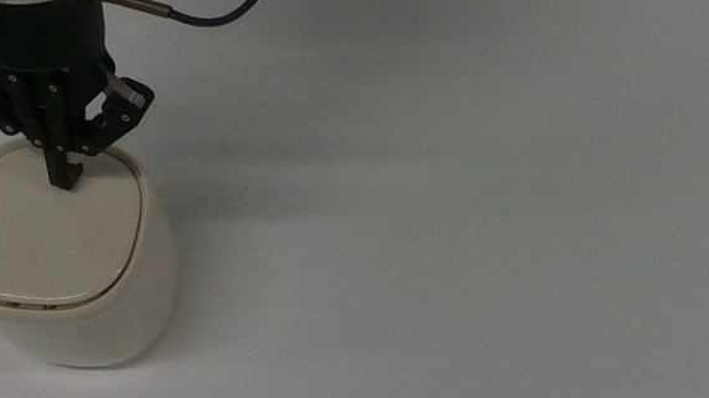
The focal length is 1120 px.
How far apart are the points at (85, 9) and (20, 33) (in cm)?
3.7
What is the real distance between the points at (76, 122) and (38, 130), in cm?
2.4
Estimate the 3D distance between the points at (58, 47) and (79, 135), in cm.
9.7
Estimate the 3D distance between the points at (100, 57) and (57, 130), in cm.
6.6
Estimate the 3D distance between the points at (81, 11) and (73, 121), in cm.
10.1
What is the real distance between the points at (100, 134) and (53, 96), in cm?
4.0
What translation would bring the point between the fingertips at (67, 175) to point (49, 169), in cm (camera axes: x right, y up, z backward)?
-0.5, 0.4, 2.0
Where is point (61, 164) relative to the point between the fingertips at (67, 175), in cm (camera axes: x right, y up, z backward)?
0.4, 0.7, 2.6
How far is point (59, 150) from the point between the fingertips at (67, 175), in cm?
4.3
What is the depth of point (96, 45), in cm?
65.4
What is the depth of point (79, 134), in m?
0.714
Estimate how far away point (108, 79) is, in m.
0.677
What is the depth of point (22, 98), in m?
0.684
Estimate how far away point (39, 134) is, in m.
0.713
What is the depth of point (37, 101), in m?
0.691
